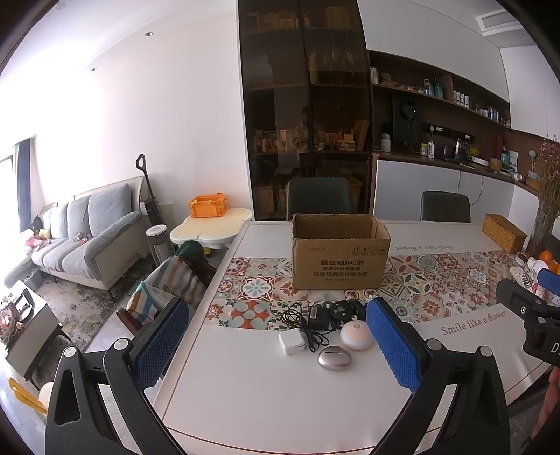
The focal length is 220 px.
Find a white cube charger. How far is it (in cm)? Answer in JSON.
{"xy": [292, 342], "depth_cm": 37.5}
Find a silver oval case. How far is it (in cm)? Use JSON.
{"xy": [334, 357], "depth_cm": 33.6}
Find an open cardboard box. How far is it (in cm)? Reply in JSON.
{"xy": [340, 256], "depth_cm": 47.5}
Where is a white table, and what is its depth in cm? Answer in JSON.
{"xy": [265, 396], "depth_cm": 30.0}
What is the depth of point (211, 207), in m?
1.693
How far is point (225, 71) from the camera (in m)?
1.385
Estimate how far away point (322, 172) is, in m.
1.471
